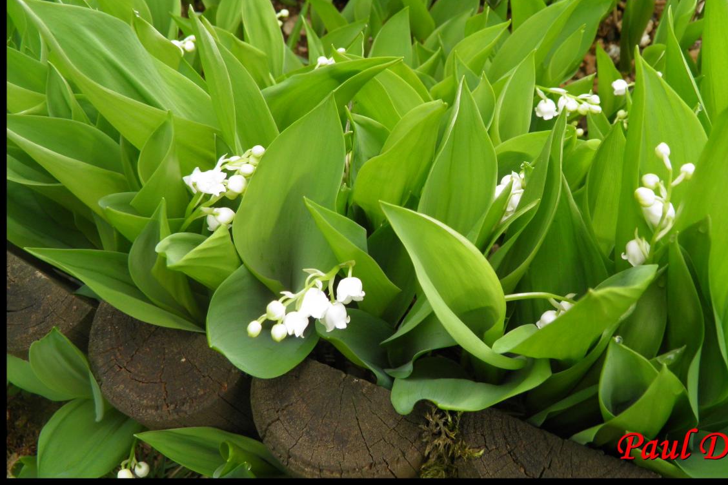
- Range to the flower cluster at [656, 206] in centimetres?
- 53.4 cm
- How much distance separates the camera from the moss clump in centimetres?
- 60.0 cm
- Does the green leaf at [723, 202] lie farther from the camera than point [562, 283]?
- No
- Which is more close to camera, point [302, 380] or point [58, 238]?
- Point [302, 380]
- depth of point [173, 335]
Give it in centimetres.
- 66.3 cm
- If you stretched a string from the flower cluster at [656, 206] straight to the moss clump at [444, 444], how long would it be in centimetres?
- 19.5 cm
